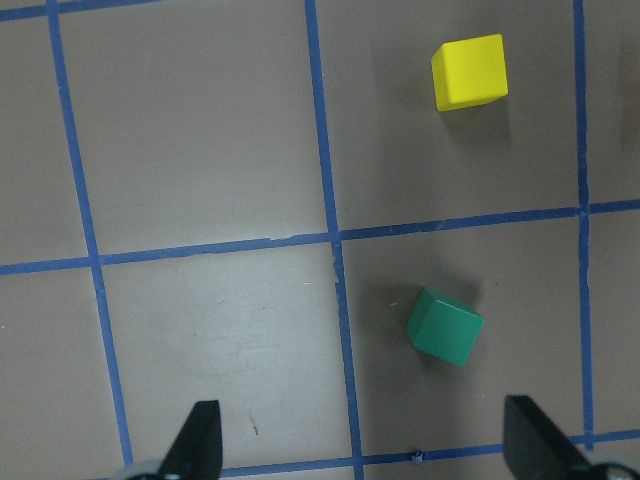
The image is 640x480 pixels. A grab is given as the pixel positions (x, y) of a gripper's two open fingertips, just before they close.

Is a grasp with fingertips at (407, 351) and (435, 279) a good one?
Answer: Yes

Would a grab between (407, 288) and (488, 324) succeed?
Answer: Yes

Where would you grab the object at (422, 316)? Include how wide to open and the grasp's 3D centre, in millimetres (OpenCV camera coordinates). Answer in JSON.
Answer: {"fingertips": [[429, 360], [452, 285]], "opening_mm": 76, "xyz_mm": [112, 77, 440]}

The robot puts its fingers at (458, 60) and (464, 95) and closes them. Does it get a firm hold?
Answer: No

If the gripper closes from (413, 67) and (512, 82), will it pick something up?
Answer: Yes

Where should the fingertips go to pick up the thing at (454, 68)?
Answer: [[461, 32], [467, 121]]

